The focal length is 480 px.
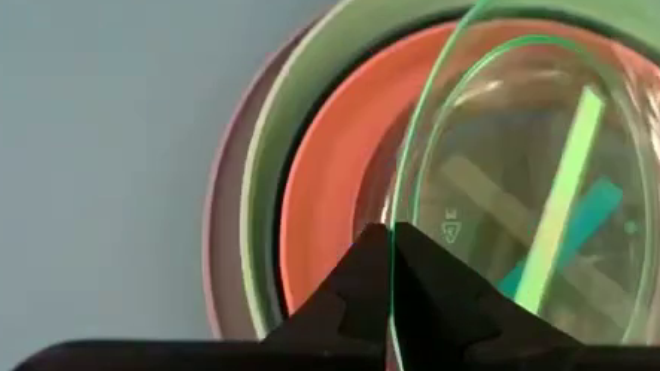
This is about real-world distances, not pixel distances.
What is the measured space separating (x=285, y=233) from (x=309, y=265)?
15 millimetres

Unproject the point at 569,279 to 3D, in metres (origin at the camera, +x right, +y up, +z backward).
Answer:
(0.093, -0.036, -0.186)

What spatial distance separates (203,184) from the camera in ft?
0.74

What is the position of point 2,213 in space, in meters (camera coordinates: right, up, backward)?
(-0.147, -0.012, -0.219)

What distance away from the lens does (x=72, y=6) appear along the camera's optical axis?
0.25 metres

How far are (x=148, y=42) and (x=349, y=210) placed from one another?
0.14m

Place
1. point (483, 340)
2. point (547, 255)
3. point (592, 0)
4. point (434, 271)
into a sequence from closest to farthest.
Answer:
point (483, 340) → point (434, 271) → point (547, 255) → point (592, 0)

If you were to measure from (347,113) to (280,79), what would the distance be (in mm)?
30

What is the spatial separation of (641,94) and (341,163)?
0.13 metres

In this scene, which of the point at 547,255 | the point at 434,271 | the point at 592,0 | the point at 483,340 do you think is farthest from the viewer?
the point at 592,0

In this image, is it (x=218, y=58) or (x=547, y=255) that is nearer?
(x=547, y=255)

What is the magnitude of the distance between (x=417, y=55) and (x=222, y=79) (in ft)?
0.32

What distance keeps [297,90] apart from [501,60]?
8.6 centimetres

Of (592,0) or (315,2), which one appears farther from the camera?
(315,2)

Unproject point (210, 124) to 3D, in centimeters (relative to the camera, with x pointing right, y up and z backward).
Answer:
(-5.7, 3.0, -23.2)

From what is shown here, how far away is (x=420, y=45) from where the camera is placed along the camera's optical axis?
0.20m

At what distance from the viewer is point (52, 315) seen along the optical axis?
20.9cm

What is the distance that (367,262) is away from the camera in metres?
0.08

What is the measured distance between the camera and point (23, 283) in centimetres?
21.2

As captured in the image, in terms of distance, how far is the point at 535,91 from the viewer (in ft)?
0.66

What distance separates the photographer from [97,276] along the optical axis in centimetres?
21.3

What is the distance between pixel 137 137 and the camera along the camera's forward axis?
230 millimetres
